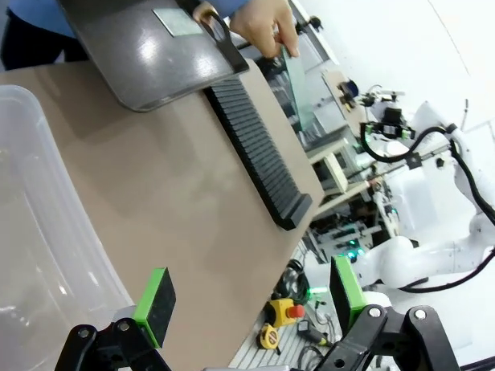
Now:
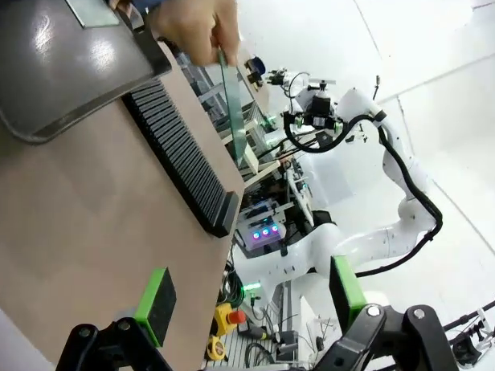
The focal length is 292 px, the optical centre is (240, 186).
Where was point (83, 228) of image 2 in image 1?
[163, 192]
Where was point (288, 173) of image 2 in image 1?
[377, 196]
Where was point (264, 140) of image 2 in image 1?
[355, 160]
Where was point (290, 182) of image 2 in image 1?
[378, 205]
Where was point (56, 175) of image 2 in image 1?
[147, 149]
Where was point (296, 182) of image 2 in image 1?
[384, 205]
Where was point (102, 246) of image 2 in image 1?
[176, 209]
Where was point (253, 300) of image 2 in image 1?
[318, 304]
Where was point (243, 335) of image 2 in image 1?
[301, 335]
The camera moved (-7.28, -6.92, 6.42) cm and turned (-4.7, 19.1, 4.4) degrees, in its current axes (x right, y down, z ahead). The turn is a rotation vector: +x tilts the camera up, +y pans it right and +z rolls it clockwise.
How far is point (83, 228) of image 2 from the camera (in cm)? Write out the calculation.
In image 1: (163, 192)
Lens distortion: too large to triangulate
Estimated depth ≈ 35.8 cm
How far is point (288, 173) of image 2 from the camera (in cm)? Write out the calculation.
In image 1: (377, 196)
Lens distortion: too large to triangulate
Estimated depth ≈ 265.3 cm
